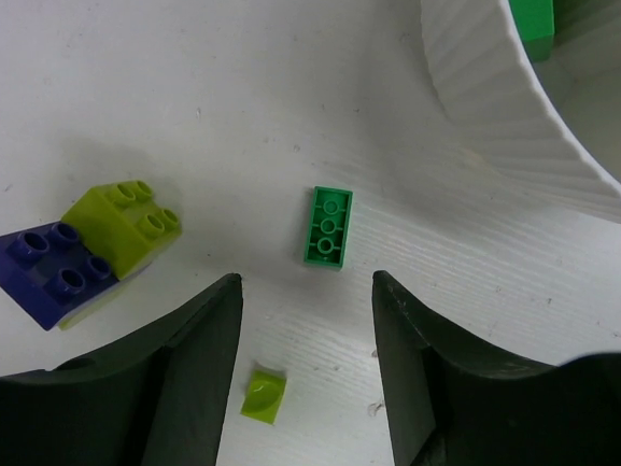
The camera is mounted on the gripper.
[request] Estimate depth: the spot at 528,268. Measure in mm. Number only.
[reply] 183
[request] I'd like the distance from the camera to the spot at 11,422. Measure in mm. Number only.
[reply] 44
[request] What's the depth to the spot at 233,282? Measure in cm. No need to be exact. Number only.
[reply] 13
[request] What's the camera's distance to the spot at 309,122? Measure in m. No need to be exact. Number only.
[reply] 0.18
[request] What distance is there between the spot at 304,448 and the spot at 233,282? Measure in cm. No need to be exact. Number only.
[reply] 12
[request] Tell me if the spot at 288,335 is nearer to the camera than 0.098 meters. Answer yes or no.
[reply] No.
